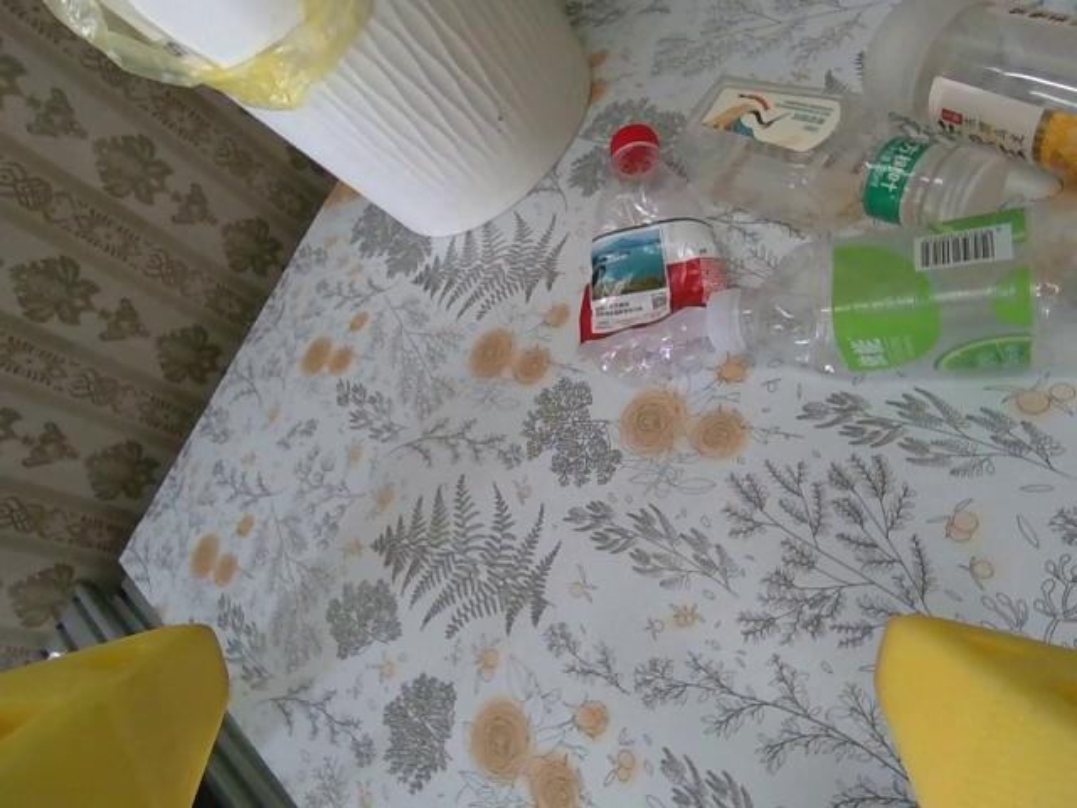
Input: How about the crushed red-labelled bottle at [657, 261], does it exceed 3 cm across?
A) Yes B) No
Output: A)
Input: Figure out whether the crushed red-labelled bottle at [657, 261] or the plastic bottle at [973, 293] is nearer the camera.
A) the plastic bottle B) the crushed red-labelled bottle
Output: A)
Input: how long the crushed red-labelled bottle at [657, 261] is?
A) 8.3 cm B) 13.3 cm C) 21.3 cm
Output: B)
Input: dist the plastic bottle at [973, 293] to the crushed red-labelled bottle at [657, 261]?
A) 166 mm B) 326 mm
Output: A)
